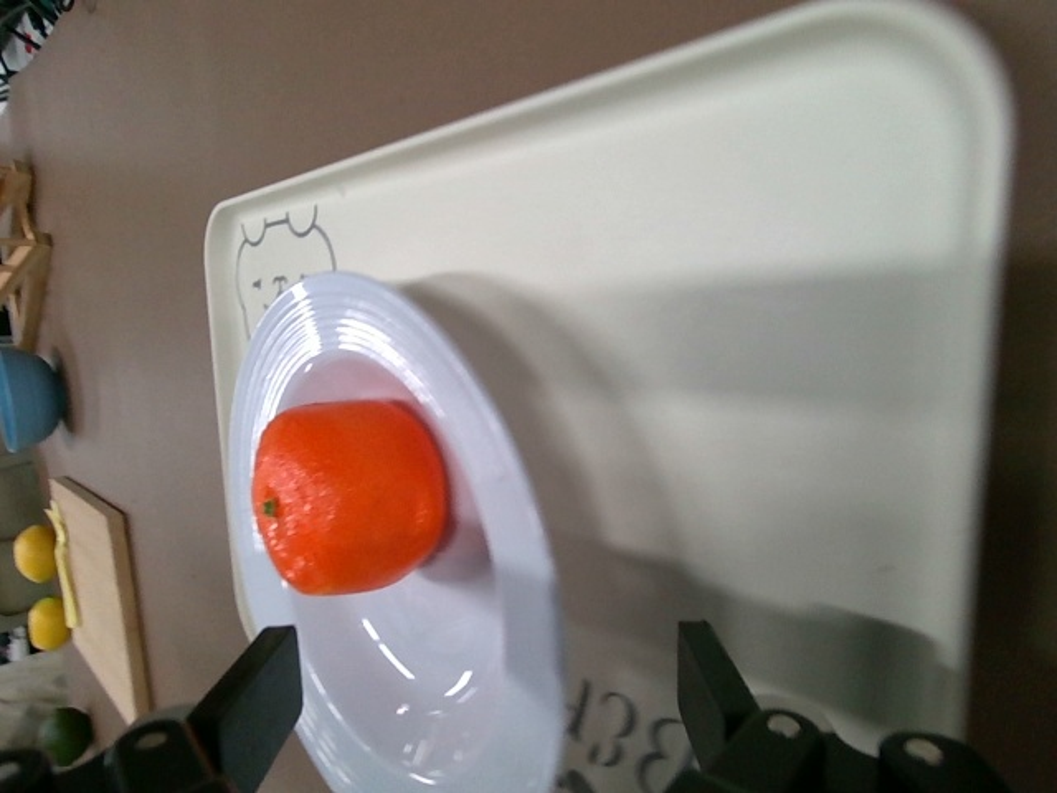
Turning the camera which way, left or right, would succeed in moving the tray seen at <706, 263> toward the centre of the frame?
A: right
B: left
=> A
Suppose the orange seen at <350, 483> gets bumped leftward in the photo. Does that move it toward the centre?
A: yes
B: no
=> B
